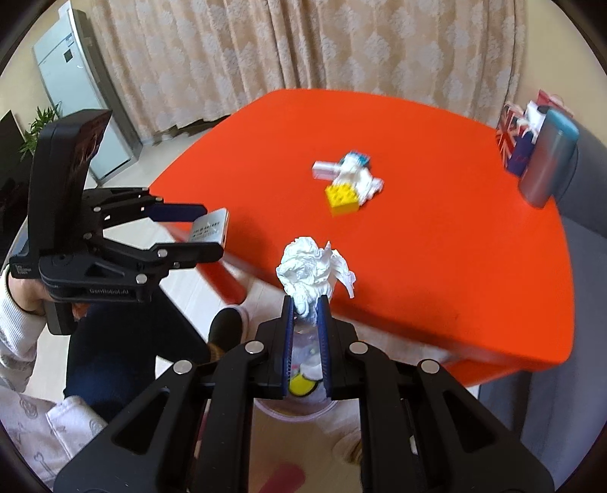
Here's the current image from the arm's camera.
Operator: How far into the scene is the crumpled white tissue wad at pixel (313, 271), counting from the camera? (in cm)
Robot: Roughly 13.0 centimeters.
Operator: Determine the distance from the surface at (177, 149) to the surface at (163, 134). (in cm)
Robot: Roughly 37.6 centimeters.
